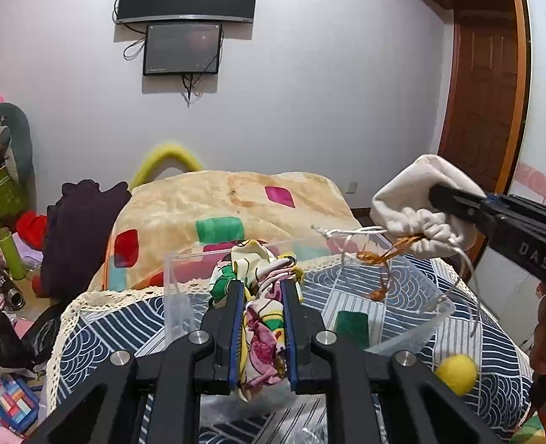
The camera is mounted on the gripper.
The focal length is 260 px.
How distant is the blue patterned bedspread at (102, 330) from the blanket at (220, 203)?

47.0cm

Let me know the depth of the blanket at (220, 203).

66.1cm

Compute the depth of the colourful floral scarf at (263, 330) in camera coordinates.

9.8cm

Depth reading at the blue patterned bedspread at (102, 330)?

22.6cm

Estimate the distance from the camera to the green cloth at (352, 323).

23.4cm

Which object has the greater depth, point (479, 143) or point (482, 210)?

Point (479, 143)

